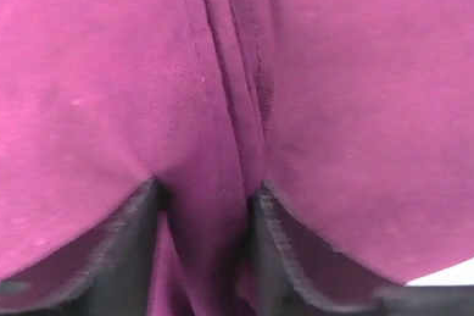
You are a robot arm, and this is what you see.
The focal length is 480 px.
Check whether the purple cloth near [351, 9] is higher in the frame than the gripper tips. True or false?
True.
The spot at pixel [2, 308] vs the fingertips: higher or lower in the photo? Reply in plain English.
The spot at pixel [2, 308] is lower in the photo.
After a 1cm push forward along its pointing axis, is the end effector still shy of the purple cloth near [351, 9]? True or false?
True
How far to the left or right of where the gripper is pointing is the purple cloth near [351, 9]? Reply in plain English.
Seen from the wrist camera, the purple cloth near [351, 9] is offset from the fingertips by 4.2cm right.
